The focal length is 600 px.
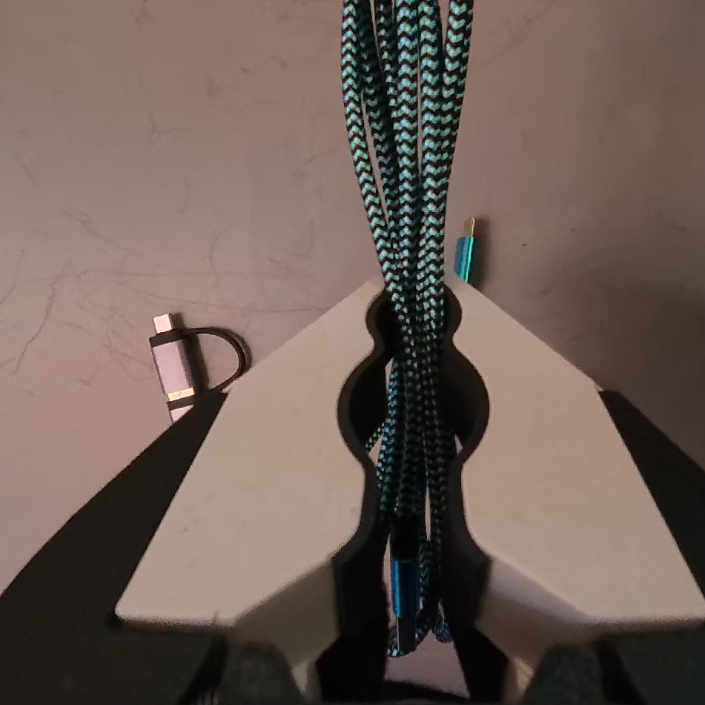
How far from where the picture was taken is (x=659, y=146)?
7.61 inches

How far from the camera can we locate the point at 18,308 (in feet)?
0.924

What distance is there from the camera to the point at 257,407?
9.4 centimetres

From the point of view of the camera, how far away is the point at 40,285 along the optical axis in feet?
0.908

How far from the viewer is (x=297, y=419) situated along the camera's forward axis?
0.299 feet

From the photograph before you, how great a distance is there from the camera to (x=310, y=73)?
0.228 meters

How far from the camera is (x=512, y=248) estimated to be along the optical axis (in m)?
0.213

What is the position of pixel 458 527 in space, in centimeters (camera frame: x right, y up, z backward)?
(1.3, -2.1, -7.2)

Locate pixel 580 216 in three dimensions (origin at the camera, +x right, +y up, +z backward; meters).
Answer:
(0.082, 0.048, -0.204)

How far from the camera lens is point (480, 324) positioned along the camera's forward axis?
4.26 inches

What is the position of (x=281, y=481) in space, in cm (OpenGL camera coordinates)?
(-0.9, -1.7, -8.1)

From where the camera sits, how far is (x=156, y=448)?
89 mm
